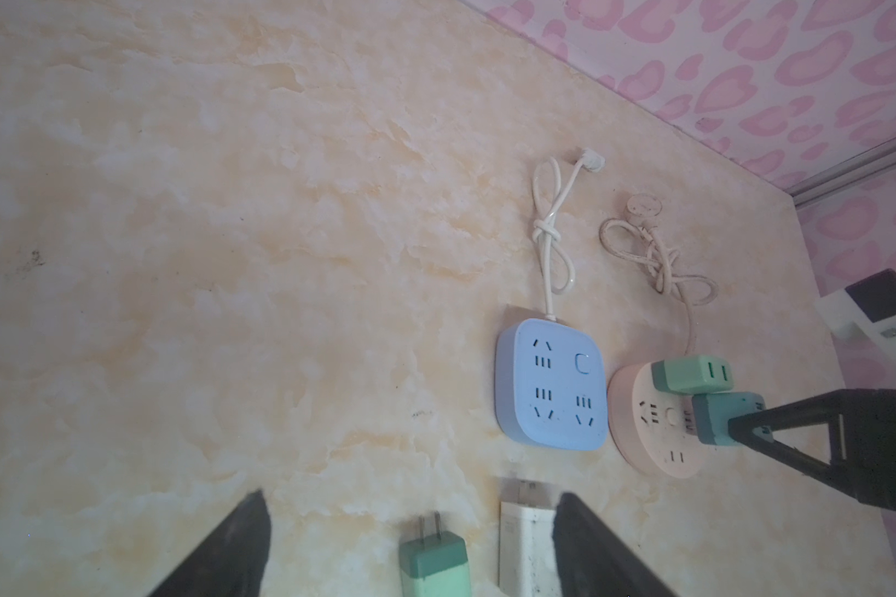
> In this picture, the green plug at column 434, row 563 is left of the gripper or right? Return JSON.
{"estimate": "right"}
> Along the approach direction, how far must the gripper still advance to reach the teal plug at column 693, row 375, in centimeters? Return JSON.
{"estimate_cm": 19.5}
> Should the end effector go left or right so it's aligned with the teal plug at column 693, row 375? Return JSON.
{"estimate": "right"}
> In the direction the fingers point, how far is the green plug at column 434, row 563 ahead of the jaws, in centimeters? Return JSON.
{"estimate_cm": 8.0}
